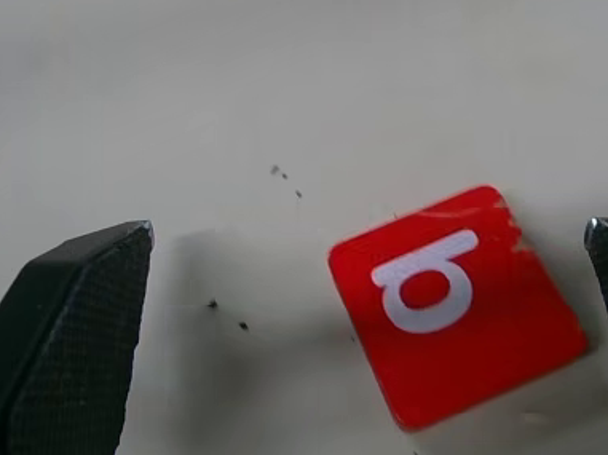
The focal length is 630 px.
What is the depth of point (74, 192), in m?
0.124
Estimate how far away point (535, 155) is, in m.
0.116
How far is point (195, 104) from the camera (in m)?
0.130
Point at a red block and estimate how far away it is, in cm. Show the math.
Position in the image: (461, 316)
Edges: (417, 213), (496, 394)
Size in pixels = √((496 - 417)² + (394 - 213)²) = 197 px
Real size ≈ 3.0 cm
Depth = focal length · real size / size in pixels = 630 · 3.0 / 197 = 9.6 cm
